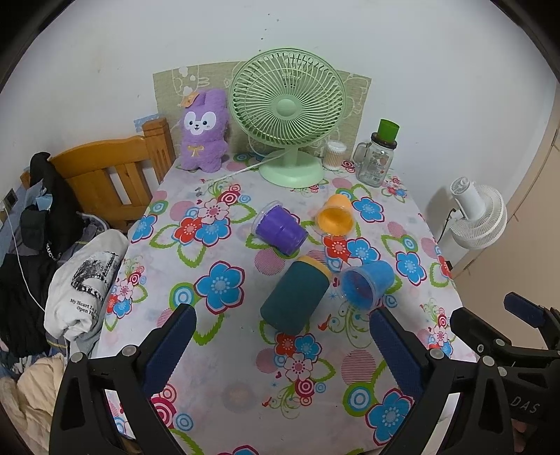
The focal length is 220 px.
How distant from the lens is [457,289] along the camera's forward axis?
109.9 cm

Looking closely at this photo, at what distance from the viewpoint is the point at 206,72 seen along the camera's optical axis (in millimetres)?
400

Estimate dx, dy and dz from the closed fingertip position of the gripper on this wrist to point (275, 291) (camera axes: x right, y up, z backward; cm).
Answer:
(-0.9, -3.1, -16.4)

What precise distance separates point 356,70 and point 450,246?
3.948 ft

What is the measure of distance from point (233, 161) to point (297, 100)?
0.312 m

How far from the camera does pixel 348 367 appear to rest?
269 millimetres

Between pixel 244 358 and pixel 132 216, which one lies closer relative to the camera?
pixel 244 358

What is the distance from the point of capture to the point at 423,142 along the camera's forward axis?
564mm

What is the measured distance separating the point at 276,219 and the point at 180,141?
0.450 m

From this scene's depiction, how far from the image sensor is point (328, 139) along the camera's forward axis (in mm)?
584

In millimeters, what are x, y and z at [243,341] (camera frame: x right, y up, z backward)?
(-56, -141, -287)

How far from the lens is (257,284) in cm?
34.7

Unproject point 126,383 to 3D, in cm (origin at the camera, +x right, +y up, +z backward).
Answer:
(-5.3, -4.7, -4.7)

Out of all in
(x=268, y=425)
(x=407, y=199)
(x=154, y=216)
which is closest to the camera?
(x=268, y=425)

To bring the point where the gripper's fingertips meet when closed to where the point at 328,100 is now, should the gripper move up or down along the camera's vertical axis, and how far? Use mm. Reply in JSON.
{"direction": "up", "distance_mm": 284}

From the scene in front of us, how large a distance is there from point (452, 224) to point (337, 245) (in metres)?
0.620

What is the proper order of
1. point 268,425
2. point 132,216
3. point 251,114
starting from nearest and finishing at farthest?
1. point 268,425
2. point 251,114
3. point 132,216

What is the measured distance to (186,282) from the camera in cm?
33.7

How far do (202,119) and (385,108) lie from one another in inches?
20.31

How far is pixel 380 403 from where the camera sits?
229 mm

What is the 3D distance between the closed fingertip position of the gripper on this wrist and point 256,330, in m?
0.196

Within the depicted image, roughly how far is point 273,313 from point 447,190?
0.923 meters

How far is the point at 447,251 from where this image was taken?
1.110 metres

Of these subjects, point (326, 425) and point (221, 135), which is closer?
point (326, 425)

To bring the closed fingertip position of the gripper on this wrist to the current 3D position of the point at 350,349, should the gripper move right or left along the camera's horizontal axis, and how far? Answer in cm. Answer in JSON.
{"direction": "right", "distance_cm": 10.4}

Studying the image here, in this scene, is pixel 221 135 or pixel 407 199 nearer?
pixel 221 135

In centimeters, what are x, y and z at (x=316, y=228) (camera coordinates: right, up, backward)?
(7.1, 3.2, -43.5)
